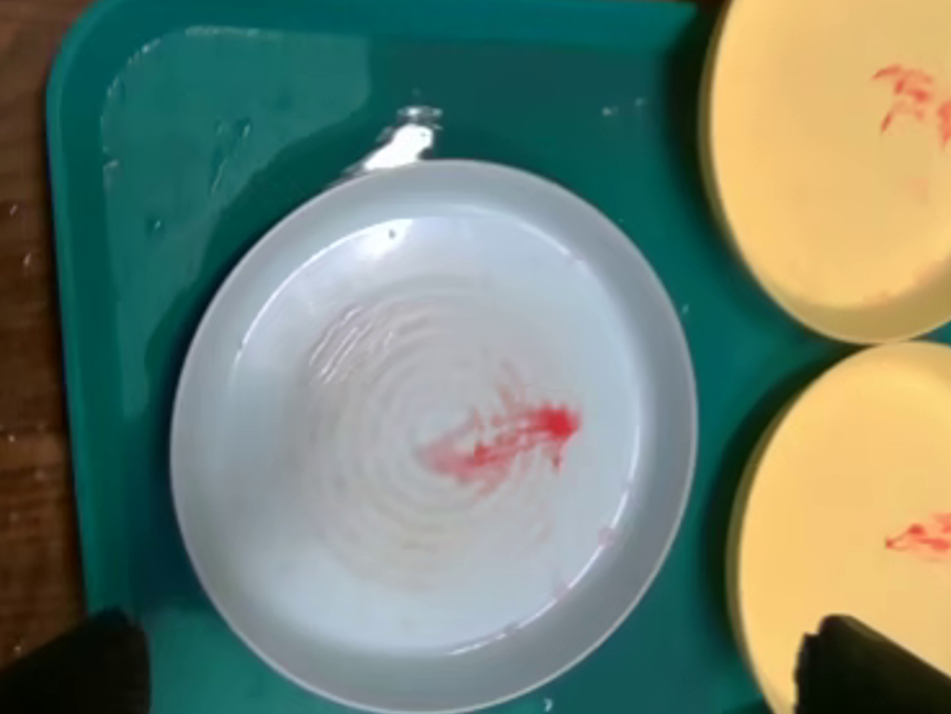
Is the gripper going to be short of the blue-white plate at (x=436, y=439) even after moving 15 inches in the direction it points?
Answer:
No.
